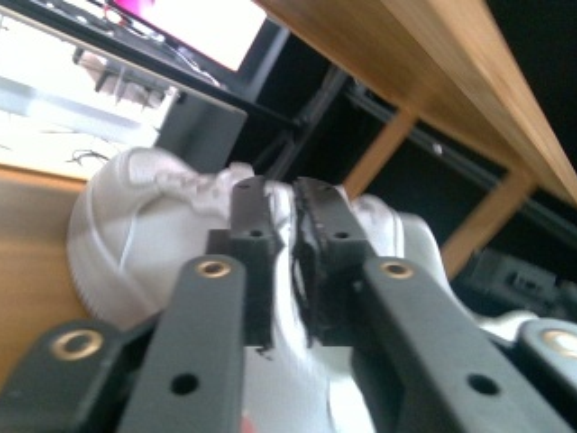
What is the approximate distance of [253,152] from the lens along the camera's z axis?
182.9cm

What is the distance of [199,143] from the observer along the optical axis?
190.2 cm

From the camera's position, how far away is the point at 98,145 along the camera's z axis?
228.3 centimetres

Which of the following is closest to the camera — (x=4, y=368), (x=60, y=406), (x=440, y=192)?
(x=60, y=406)

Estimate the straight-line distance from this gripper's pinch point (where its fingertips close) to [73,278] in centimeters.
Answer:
15.1

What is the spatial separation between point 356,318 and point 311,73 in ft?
5.446

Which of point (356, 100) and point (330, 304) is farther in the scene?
point (356, 100)

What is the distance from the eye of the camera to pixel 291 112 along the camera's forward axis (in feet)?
5.549

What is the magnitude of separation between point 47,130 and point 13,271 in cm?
230.7

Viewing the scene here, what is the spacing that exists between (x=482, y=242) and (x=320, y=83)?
1400mm

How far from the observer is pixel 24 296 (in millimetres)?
178

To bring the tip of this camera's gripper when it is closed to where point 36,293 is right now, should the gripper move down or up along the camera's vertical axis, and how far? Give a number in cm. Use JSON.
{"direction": "down", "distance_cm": 3.1}

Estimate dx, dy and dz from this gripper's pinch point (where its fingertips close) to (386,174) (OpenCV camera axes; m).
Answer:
(0.337, -0.155, 1.278)

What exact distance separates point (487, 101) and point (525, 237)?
1143 mm

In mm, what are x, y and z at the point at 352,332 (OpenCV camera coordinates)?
(13, 24, 83)

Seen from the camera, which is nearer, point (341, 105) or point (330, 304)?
point (330, 304)

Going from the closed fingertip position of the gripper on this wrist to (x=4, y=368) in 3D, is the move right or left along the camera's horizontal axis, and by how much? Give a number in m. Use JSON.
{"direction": "left", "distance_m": 0.113}

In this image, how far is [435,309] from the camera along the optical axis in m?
0.066

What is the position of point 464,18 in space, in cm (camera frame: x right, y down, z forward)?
(4.6, -5.2, 10.7)

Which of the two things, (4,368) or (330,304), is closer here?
(330,304)

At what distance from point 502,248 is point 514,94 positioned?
1166 millimetres

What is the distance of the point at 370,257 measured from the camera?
0.083 metres

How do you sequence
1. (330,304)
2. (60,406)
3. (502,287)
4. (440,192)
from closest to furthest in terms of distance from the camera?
(60,406) < (330,304) < (502,287) < (440,192)

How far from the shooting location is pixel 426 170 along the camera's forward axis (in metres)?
1.303

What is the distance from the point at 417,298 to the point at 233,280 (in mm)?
32

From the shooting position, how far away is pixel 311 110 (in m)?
1.592

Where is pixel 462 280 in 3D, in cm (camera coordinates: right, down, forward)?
(11.6, 4.3, 27.2)
